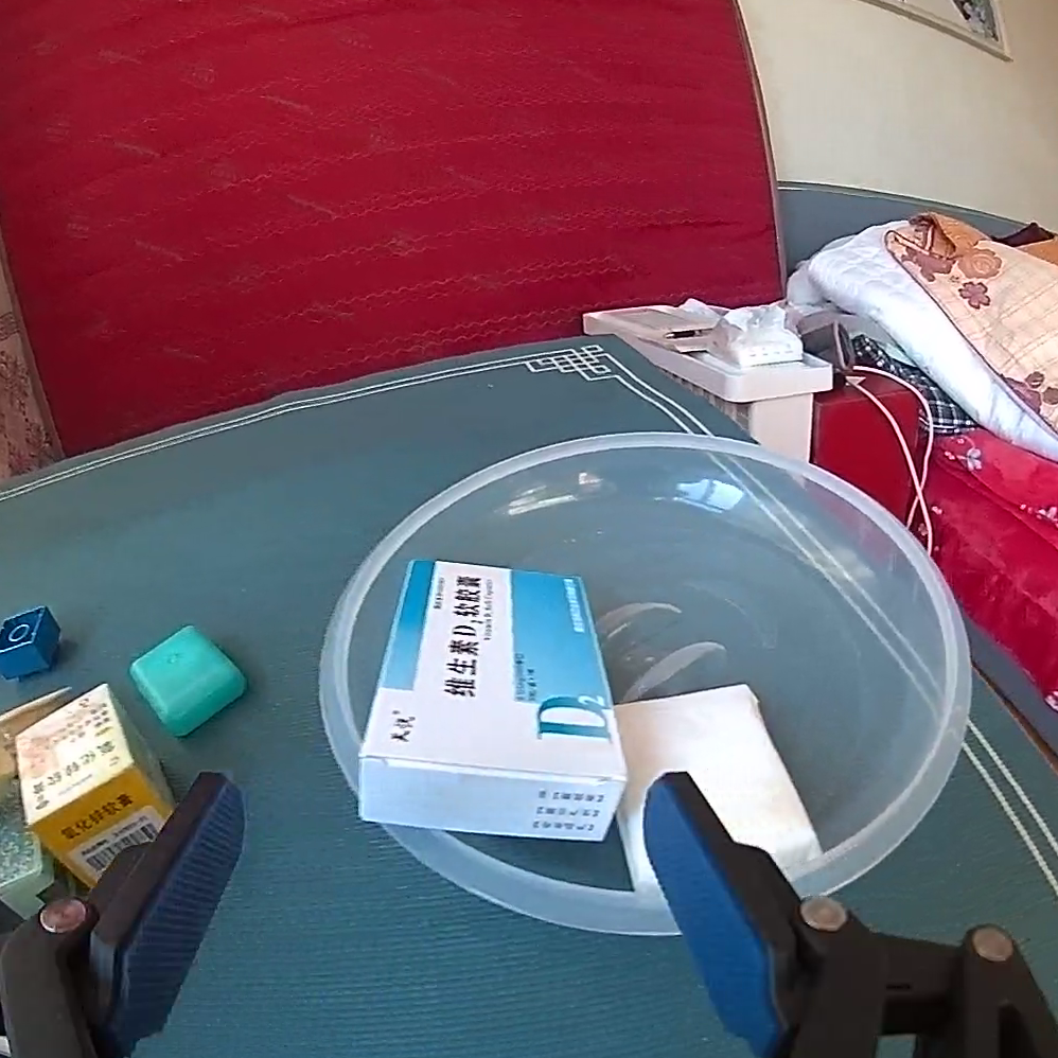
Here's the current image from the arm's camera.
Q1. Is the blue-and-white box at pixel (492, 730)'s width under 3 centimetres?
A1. No

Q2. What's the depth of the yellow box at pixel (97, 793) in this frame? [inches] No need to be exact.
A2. 7 inches

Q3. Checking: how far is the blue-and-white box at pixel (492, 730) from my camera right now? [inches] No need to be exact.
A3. 6 inches

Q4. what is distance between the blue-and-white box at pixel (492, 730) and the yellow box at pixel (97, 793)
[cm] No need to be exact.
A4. 12 centimetres

